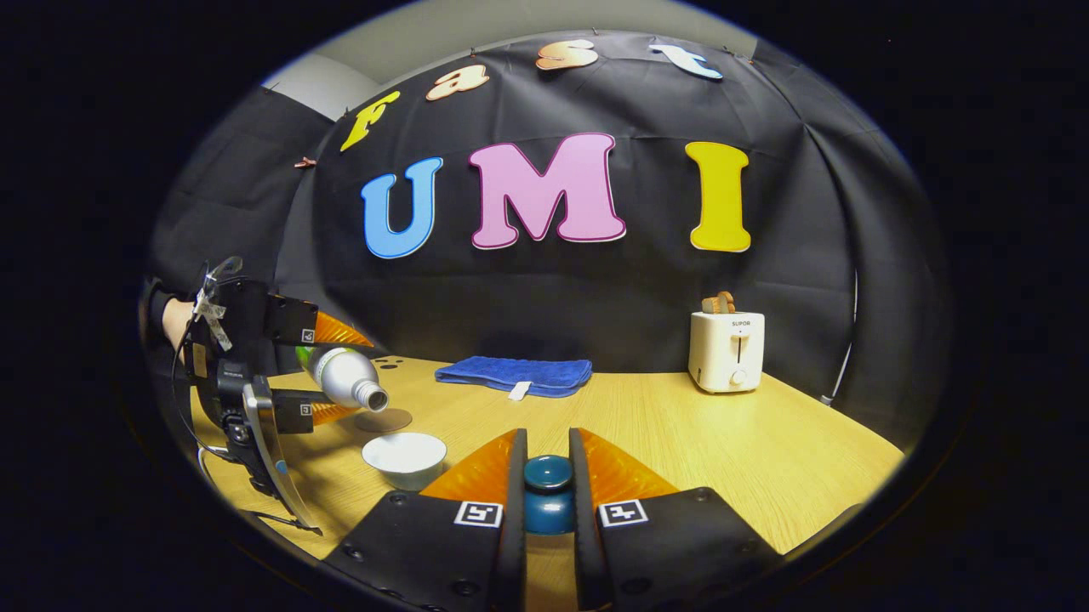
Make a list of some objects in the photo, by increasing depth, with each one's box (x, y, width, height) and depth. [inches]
- white bowl: [362, 433, 85, 58]; 7.7 in
- yellow letter I: [685, 142, 65, 110]; 20.0 in
- blue towel: [436, 356, 156, 42]; 21.6 in
- pink letter M: [469, 133, 157, 116]; 21.9 in
- blue letter U: [361, 157, 81, 102]; 28.4 in

